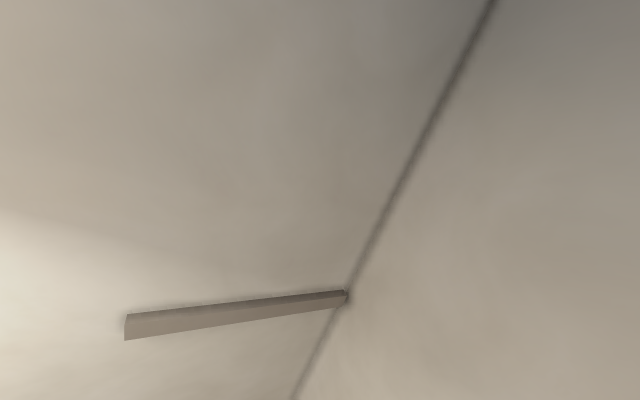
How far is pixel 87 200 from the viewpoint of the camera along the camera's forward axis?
446 millimetres

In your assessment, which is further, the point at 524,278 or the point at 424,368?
the point at 424,368

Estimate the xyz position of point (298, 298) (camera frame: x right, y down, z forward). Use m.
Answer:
(-0.073, 0.334, 0.819)

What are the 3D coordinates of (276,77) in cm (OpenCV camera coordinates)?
(-8.4, -23.8, 46.9)

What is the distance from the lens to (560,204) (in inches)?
17.18

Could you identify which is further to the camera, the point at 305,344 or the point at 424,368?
the point at 305,344

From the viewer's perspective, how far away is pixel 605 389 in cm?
37.3

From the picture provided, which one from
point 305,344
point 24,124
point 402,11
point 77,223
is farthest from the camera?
point 305,344

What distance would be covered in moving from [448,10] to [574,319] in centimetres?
65.4

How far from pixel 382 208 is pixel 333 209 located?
184 mm

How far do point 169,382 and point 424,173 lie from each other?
1.046 m

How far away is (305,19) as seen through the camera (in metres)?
0.440

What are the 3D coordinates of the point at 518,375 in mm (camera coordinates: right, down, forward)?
(382, 338, 466)

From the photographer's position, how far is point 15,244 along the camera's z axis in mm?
436

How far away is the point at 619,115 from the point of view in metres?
0.386

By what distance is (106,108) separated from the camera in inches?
15.45

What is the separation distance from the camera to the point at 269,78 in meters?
0.465

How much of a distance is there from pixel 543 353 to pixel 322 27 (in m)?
0.725

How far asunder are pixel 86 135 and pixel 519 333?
85.8cm

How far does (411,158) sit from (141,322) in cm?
84.0

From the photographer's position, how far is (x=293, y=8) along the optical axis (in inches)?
16.74

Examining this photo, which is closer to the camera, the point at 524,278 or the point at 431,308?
the point at 524,278

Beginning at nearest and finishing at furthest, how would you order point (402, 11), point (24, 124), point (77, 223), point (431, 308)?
point (24, 124), point (77, 223), point (402, 11), point (431, 308)
